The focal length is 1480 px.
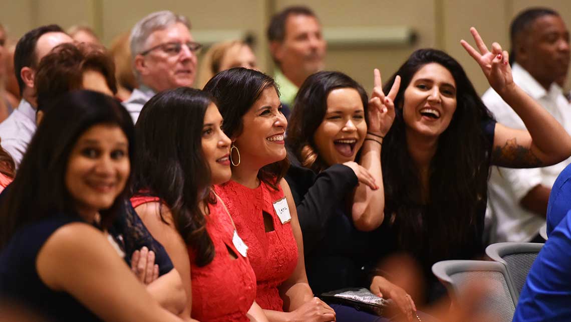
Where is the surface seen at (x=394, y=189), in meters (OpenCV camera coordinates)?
(0.45, 0.12, 6.15)

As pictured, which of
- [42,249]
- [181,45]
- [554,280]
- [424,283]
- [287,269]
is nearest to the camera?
[42,249]

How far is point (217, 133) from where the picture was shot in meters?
4.21

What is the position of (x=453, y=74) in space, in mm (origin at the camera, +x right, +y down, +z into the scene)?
(723, -371, 6387)

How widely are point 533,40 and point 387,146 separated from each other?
103 inches

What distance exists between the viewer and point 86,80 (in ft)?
18.8

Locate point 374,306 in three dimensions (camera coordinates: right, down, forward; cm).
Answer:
(31, 50, 510)

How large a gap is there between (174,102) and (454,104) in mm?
2519

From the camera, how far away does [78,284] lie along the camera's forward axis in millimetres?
2842

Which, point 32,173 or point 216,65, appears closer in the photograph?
point 32,173

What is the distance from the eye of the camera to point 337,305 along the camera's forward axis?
17.2ft

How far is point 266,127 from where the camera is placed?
16.0ft

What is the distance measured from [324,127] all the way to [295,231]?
2.84 ft

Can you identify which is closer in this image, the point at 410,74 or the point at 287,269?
the point at 287,269

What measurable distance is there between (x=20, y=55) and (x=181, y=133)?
2759 millimetres

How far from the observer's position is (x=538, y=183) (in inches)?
281

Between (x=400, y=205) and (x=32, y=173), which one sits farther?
(x=400, y=205)

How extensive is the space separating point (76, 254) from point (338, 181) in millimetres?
2712

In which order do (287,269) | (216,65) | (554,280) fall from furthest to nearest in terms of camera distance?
1. (216,65)
2. (287,269)
3. (554,280)

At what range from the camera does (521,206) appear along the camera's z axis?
7.26 metres

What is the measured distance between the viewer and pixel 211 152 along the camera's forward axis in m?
4.15

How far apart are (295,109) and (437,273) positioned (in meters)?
1.91

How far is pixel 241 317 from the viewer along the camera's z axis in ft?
13.6
